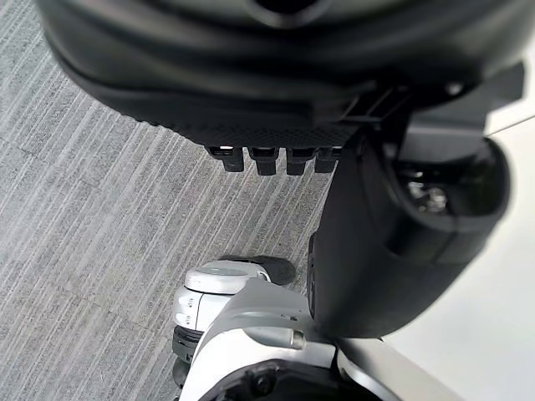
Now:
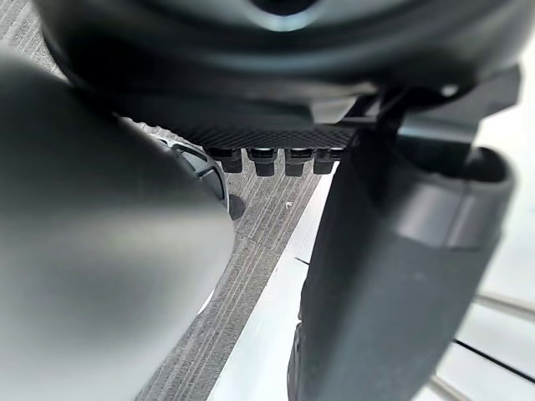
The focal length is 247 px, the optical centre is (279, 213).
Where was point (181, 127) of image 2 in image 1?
on the gripper
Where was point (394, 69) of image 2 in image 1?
on the gripper
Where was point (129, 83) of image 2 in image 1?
on the gripper
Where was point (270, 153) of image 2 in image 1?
on the gripper
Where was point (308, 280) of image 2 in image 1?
on the gripper
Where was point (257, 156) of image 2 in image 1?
on the gripper
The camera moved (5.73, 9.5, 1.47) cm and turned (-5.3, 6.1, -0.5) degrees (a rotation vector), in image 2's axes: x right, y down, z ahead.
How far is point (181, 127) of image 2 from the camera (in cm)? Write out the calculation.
Same point in image 1: it moves with the camera, so can't triangulate
Estimated depth: about 6.7 cm
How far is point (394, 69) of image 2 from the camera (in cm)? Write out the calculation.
Same point in image 1: it moves with the camera, so can't triangulate
Estimated depth: about 4.4 cm
